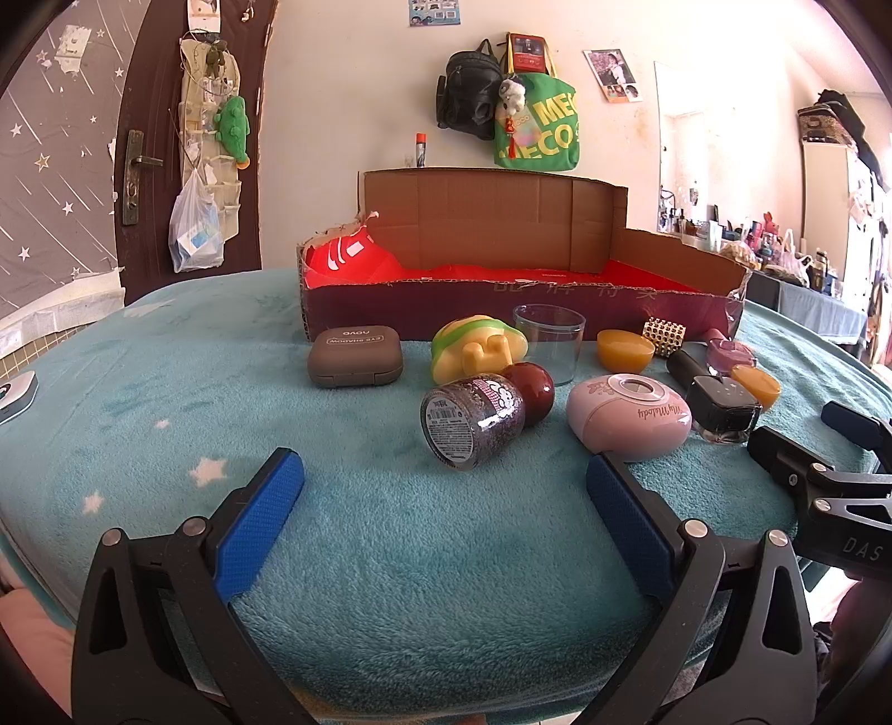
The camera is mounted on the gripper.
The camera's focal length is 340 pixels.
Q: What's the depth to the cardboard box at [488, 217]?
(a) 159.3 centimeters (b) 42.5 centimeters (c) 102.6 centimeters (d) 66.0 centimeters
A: b
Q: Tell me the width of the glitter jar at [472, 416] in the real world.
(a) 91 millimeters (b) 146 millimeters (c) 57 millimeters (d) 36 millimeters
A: d
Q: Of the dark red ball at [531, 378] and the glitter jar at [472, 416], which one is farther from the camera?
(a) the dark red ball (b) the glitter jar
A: a
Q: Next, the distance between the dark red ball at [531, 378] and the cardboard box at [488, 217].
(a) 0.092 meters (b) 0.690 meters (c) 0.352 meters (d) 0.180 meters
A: c
